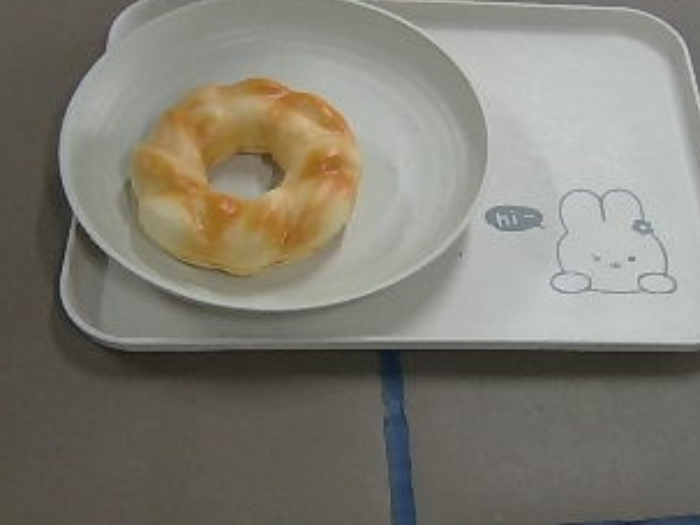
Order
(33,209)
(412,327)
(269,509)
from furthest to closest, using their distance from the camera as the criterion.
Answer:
(33,209) > (412,327) > (269,509)

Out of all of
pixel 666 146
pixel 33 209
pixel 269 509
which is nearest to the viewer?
pixel 269 509

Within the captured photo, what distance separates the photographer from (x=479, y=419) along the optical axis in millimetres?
475

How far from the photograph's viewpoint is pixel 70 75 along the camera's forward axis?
58.8 cm

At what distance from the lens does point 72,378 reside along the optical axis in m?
0.480

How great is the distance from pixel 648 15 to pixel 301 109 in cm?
23.8

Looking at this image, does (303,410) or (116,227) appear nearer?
(303,410)

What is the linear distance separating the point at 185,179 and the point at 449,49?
0.188 meters

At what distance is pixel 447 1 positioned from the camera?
25.14 inches

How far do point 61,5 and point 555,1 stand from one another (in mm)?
287

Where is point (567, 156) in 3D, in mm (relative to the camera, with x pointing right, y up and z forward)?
(116, 57, 568)

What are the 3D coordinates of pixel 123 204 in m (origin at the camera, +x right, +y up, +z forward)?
(-0.106, 0.027, 0.520)

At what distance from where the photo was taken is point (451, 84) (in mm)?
557

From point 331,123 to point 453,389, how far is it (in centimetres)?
14.4

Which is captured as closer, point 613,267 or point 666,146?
point 613,267

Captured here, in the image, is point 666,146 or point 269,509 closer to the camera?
point 269,509

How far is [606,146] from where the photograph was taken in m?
0.574

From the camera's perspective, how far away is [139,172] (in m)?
0.512

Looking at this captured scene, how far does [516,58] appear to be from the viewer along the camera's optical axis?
0.610 metres

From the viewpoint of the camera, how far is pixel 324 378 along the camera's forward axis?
484 mm

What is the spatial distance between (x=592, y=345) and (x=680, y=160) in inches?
5.44

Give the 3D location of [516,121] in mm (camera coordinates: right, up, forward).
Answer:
(91, 77, 582)

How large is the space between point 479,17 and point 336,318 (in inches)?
9.10
